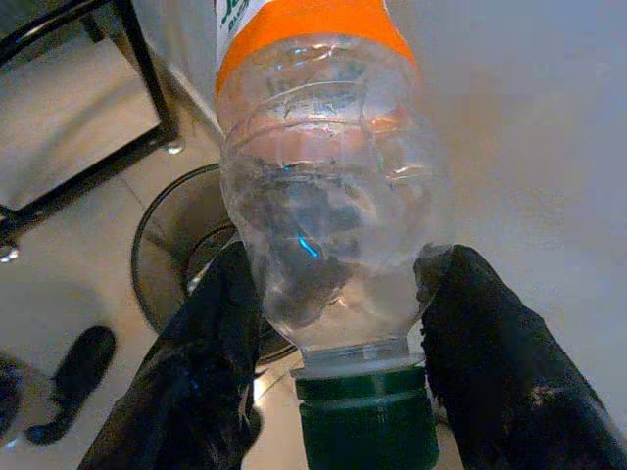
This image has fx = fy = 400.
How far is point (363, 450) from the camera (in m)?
0.07
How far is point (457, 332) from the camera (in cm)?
7.4
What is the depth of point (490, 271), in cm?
7.7
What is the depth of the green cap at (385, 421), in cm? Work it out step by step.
Real size ~ 2.5 cm
Opposite edges: (302, 430), (432, 416)
Size in the image = sqrt((432 - 302)**2 + (430 - 416)**2) = 131 px
Distance = focal length * real size / size in the image = 400 * 2.5 / 131 = 7.6 cm
